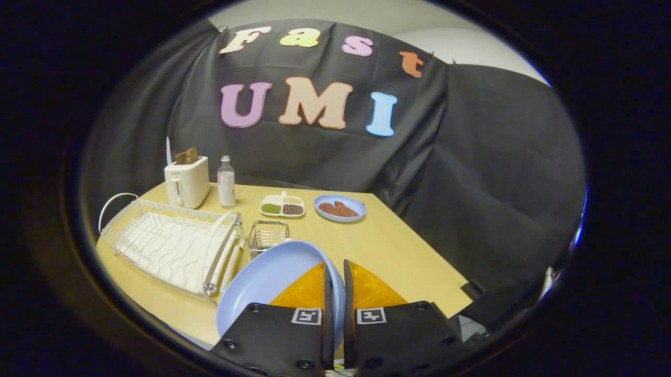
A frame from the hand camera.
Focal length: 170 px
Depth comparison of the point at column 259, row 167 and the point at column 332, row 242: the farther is the point at column 259, row 167.
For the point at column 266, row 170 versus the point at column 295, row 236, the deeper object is the point at column 266, row 170.
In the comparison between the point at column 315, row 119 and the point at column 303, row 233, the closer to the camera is the point at column 303, row 233.
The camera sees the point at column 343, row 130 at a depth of 81.1 centimetres.
